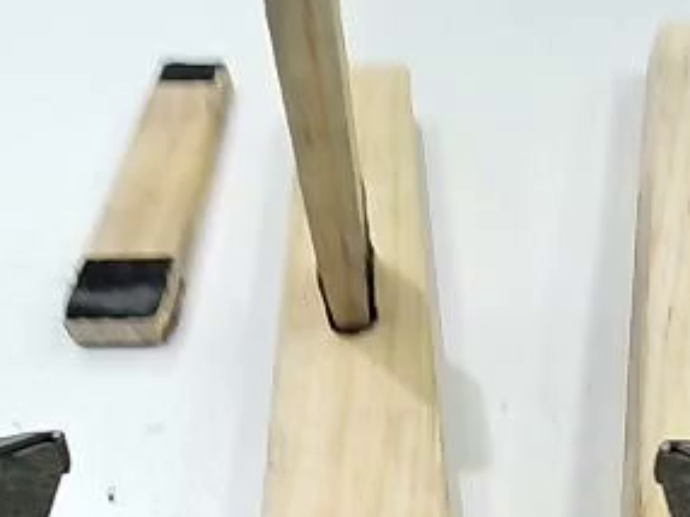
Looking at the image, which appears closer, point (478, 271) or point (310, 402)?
point (310, 402)

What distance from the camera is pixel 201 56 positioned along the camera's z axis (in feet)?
1.00

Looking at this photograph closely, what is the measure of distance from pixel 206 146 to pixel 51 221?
0.171 feet

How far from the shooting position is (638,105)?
26.8cm

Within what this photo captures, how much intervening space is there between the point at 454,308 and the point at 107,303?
90 mm

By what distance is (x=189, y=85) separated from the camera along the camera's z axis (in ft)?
0.86

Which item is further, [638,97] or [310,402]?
[638,97]

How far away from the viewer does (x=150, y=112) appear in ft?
0.83

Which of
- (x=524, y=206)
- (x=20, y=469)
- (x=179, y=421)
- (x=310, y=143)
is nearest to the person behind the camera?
(x=20, y=469)

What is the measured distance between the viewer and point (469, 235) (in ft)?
0.72

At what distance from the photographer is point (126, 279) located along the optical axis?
19.8 cm

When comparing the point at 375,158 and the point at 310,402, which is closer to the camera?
the point at 310,402

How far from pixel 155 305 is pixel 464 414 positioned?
0.273 feet

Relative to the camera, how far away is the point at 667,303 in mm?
164

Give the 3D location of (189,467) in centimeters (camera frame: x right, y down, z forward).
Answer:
(-3.6, 4.7, 16.3)

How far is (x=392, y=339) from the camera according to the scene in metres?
0.16

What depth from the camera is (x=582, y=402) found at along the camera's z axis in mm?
171

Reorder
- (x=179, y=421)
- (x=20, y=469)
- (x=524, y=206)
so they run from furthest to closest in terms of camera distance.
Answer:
1. (x=524, y=206)
2. (x=179, y=421)
3. (x=20, y=469)

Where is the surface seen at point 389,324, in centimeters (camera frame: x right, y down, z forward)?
(1.0, 1.4, 16.1)

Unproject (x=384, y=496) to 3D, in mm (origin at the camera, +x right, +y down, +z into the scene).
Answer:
(7, 43, 128)

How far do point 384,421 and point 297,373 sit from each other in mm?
22

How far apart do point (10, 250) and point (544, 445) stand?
0.538ft

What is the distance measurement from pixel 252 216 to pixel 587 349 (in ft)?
0.36
